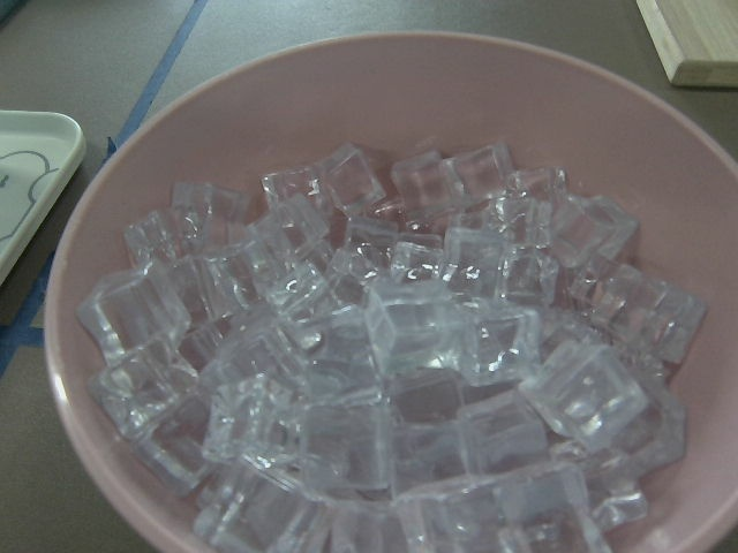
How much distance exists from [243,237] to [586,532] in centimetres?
14.3

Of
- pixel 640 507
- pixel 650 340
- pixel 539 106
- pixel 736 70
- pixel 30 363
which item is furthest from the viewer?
pixel 736 70

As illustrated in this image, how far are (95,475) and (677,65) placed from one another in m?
0.385

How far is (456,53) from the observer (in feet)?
0.692

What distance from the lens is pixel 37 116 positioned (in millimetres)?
325

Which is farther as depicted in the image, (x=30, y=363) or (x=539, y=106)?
(x=30, y=363)

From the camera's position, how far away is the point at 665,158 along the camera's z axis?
18.3 cm

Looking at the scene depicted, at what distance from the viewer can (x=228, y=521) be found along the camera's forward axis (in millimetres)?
133

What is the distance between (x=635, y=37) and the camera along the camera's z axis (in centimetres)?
38.0

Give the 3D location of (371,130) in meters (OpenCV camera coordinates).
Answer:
(0.001, -0.064, 0.231)

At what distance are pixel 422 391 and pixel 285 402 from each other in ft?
0.134

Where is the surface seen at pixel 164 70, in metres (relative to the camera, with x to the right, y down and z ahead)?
(-0.143, -0.145, 0.372)

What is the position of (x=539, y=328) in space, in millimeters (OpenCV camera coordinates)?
(54, 16, 172)

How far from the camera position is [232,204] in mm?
201

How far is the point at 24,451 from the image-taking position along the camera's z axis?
0.215 metres

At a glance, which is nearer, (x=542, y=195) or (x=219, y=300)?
(x=219, y=300)

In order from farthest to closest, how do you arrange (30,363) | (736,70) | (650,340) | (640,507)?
1. (736,70)
2. (30,363)
3. (650,340)
4. (640,507)

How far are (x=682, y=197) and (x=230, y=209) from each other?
0.159 m

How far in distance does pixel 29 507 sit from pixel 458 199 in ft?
0.673

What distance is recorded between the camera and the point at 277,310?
18.0 centimetres

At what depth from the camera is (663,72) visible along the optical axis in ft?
1.164

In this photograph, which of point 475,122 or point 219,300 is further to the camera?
point 475,122

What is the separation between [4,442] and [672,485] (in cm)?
24.2
